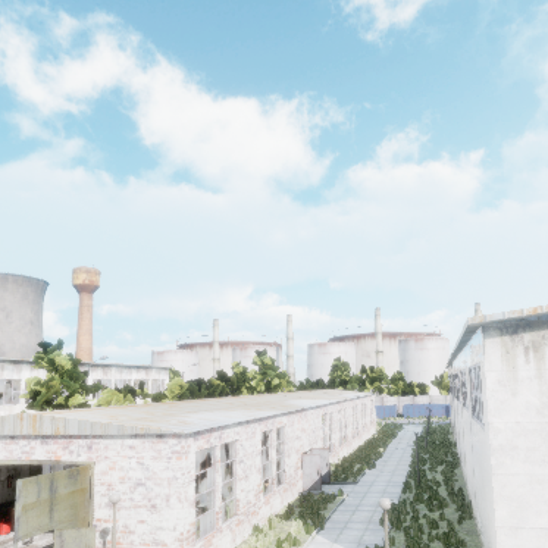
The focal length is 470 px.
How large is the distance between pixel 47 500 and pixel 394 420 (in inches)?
2539

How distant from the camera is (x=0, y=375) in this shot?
49729 millimetres

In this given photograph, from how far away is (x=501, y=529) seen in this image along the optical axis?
35.7 feet

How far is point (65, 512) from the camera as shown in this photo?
15.6 metres

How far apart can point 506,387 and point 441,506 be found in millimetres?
13113

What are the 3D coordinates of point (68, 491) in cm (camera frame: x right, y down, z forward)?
(-666, 730, 1579)

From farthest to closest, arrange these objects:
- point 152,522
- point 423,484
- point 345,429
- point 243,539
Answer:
point 345,429 → point 423,484 → point 243,539 → point 152,522

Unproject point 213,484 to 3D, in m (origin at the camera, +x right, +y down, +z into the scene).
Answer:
(-2.22, 8.14, 17.57)

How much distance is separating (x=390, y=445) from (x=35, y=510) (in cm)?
3718

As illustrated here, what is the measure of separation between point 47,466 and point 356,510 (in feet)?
97.8

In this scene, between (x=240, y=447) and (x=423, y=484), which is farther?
(x=423, y=484)

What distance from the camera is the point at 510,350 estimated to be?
11.8 meters

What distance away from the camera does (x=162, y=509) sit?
50.9ft

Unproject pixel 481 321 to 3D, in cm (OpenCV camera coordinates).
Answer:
(551, 130, 1173)

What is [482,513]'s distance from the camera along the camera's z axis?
14816 mm

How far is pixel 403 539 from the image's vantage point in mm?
17589

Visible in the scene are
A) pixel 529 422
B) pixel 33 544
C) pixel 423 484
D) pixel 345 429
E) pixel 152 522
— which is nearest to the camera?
pixel 529 422

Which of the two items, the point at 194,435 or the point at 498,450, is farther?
the point at 194,435

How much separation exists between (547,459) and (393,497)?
51.6 feet

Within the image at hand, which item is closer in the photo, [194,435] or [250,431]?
[194,435]

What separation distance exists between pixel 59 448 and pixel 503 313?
51.4 ft

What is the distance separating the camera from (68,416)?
695 inches

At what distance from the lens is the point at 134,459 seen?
16.3m
